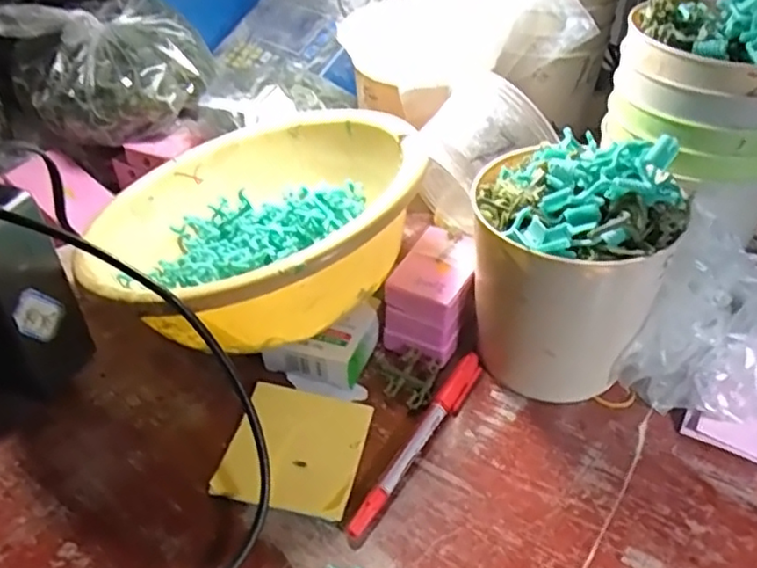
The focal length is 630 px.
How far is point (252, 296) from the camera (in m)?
0.370
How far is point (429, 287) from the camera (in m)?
0.397
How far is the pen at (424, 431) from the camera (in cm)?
36.7
